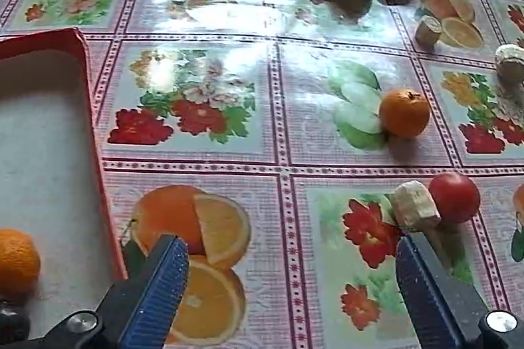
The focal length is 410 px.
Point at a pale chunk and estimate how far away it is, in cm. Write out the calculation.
Position in the image: (416, 205)
Edge pixels: (394, 215), (433, 199)
Span in the image = √((433 - 394)² + (215 - 199)²) = 42 px
Actual span ≈ 2.4 cm
Distance from the camera = focal length × actual span / span in the image = 410 × 2.4 / 42 = 23.4 cm
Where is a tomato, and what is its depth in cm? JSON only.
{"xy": [453, 197], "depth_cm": 22.6}
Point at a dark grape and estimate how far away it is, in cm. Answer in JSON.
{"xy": [4, 320], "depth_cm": 13.8}
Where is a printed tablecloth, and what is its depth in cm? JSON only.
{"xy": [245, 71], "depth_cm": 29.5}
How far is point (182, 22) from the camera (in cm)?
32.1
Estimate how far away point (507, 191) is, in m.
0.27
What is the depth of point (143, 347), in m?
0.08
